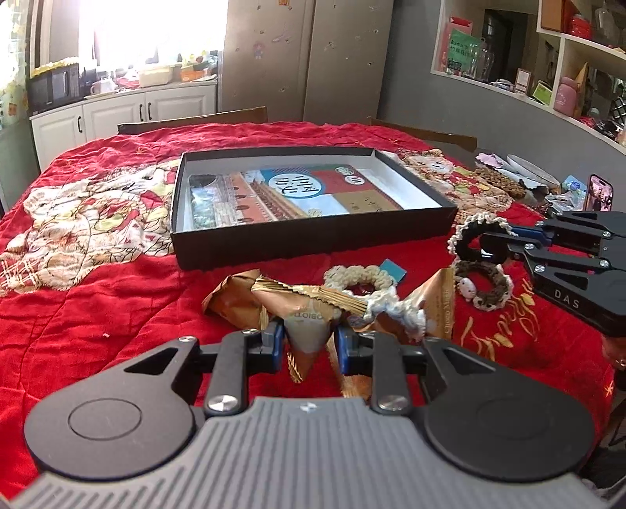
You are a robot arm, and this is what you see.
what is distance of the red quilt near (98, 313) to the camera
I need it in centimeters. Roughly 19.2 centimeters
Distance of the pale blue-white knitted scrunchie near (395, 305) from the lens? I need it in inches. Roughly 6.5 inches
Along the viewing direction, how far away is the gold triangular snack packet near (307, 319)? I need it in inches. Roughly 5.2 inches
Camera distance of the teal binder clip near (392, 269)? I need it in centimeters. Roughly 27.1 centimeters
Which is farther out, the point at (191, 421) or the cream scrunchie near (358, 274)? The cream scrunchie near (358, 274)
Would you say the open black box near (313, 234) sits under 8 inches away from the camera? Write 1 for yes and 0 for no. 0
